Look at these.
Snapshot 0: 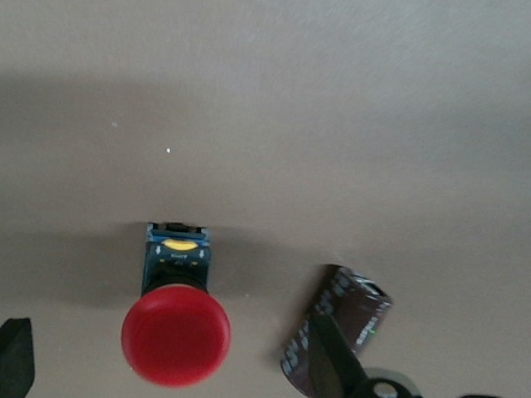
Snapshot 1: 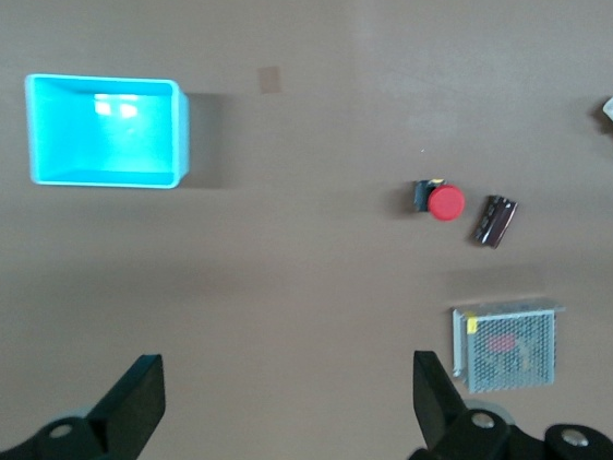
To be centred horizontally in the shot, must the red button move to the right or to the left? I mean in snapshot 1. left
